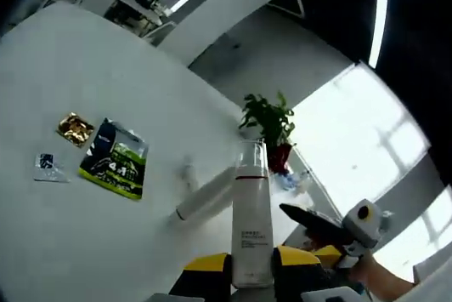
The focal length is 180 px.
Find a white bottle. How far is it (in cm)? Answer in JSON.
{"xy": [251, 215], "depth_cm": 11.7}
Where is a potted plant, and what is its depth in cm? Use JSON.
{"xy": [263, 115], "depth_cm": 101.3}
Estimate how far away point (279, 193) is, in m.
0.965
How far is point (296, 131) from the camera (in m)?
2.549
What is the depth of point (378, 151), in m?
2.028
